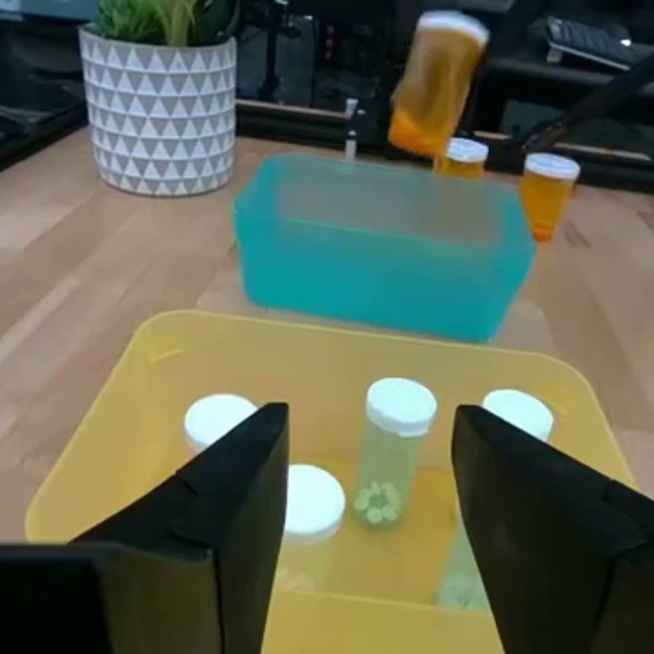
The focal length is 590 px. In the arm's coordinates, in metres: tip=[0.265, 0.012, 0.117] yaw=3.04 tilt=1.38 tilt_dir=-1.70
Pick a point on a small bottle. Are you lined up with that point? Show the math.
Small bottle: pixel (400, 400)
Going straight down, the gripper lands: below the picture
Offset right in the picture: about 0.029 m
Offset up in the picture: about 0.096 m
Picture right, in the arm's axes = (cos(yaw), sin(yaw)) = (cos(3.04), sin(3.04)) = (-0.995, 0.101)
Picture up, in the arm's axes = (-sin(yaw), cos(yaw)) = (-0.101, -0.995)
Move = offset right * picture right + offset up * picture up = 0.029 * (-0.995, 0.101) + 0.096 * (-0.101, -0.995) = (-0.039, -0.093) m
New position = tip + move = (0.265, 0.012) + (-0.039, -0.093) = (0.226, -0.081) m
Length of the move = sqrt((-0.039)^2 + (-0.093)^2) = 0.101 m
Lined up (within 0.02 m)? 0.101 >= 0.02, so no
